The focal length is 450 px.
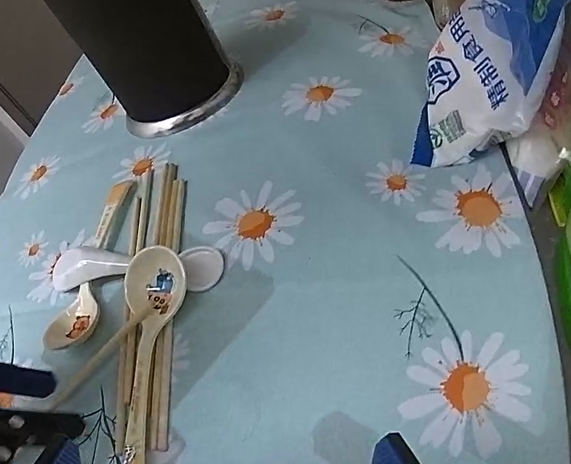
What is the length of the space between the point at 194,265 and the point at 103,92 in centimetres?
32.4

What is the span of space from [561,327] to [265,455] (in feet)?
0.528

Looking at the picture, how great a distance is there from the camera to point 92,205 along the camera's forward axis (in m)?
0.350

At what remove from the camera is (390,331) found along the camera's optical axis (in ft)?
0.701

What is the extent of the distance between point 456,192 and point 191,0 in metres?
0.250

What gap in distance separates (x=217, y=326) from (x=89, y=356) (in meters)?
0.090

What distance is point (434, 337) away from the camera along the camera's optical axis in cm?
20.5

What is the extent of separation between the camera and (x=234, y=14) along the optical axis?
0.507 metres

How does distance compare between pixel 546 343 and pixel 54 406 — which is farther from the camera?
pixel 54 406

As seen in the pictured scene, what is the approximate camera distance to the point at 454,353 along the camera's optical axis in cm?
19.7

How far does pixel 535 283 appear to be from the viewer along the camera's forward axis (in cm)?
20.5

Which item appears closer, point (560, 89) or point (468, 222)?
point (560, 89)

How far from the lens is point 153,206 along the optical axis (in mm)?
321

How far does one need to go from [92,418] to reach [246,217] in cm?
15.8

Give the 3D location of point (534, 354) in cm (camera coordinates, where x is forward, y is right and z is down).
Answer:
(18.4, 12.1, 5.1)

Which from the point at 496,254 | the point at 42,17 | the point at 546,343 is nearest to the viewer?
the point at 546,343

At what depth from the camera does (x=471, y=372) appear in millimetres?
189

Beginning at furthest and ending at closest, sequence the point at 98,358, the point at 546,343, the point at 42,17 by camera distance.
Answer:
the point at 42,17 > the point at 98,358 > the point at 546,343

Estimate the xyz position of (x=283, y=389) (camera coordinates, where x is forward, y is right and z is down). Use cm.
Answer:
(20.9, 0.0, 7.7)

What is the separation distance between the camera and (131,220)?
1.050 feet

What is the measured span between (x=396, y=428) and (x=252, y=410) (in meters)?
0.071

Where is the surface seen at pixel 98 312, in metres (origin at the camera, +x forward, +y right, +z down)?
(0.267, -0.120, 0.049)

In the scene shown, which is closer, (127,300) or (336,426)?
(336,426)
